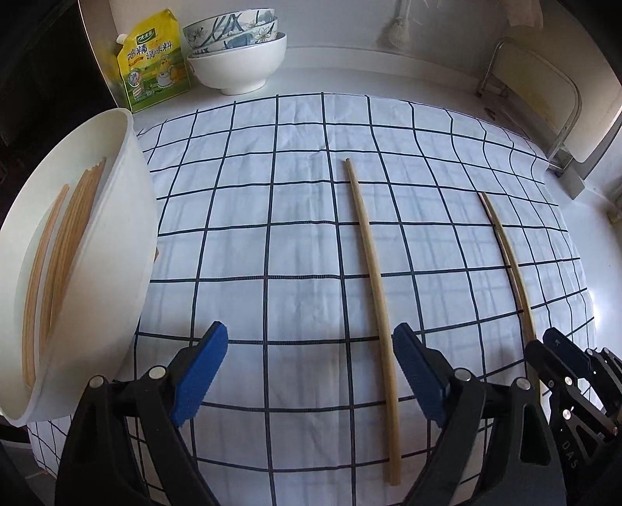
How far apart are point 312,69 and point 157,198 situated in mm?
315

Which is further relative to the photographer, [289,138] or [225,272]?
[289,138]

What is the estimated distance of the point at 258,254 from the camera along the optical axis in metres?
0.150

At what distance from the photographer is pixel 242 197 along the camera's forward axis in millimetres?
171

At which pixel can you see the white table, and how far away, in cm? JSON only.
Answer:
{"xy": [388, 74], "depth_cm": 30.0}

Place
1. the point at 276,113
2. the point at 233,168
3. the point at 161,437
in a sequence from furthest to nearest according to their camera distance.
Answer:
1. the point at 276,113
2. the point at 233,168
3. the point at 161,437

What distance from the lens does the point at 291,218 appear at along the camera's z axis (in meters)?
0.162

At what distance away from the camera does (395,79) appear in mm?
290

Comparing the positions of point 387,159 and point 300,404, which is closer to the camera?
point 300,404

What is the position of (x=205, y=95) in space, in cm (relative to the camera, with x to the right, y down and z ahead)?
(-15.9, -25.1, 27.0)

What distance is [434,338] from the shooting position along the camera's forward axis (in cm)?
12.7

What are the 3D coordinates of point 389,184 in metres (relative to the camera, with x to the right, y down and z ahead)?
(0.064, -0.062, 0.178)

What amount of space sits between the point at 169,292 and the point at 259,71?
0.266 meters

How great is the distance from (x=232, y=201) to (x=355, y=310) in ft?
0.388

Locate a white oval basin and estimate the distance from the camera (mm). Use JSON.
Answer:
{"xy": [128, 249], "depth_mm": 103}

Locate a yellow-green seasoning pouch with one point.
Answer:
(154, 58)

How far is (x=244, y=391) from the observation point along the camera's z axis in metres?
0.115

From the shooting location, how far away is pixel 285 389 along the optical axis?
11.6cm

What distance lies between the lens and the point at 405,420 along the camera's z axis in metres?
0.106

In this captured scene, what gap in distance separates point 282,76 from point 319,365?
0.379 m
